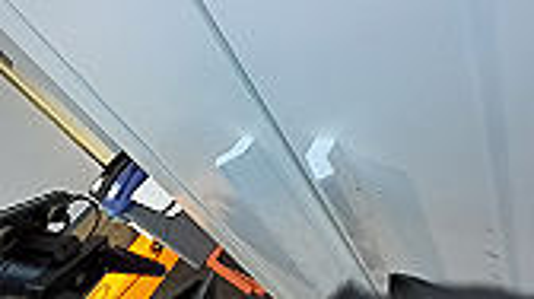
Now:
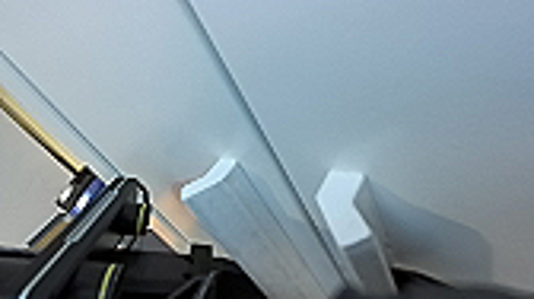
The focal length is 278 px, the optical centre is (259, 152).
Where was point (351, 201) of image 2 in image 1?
[325, 155]
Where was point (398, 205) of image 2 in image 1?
[358, 158]
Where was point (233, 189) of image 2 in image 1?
[251, 159]
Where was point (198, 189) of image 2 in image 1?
[228, 158]
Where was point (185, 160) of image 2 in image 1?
[214, 141]
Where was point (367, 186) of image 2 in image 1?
[337, 147]
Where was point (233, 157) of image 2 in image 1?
[251, 135]
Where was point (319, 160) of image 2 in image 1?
[307, 132]
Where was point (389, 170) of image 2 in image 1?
[348, 135]
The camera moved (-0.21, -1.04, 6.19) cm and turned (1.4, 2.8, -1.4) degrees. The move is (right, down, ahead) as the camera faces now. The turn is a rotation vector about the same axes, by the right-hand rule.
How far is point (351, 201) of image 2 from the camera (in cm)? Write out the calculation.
Same point in image 1: (325, 155)
Lens distortion: small
Without the rotation = (325, 155) rotated by (-1.4, -2.8, 1.4) degrees = (311, 163)
Disparity in x = 311 - 351 = -40 px
Pixels from centre = 311 - 259 = 52 px
Depth = (focal length × move right - pixels from centre × move ahead) / disparity = (278 × (-0.21) - 52 × 6.19) / (-40) = (-58.38 - 321.88) / (-40) = -380.26 / (-40) = 9.5 cm
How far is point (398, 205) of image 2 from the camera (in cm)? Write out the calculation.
Same point in image 1: (358, 158)
Lens distortion: small
Without the rotation = (358, 158) rotated by (-1.4, -2.8, 1.4) degrees = (343, 167)
Disparity in x = 343 - 398 = -55 px
Pixels from centre = 343 - 259 = 84 px
Depth = (focal length × move right - pixels from centre × move ahead) / disparity = (278 × (-0.21) - 84 × 6.19) / (-55) = (-58.38 - 519.96) / (-55) = -578.34 / (-55) = 10.5 cm
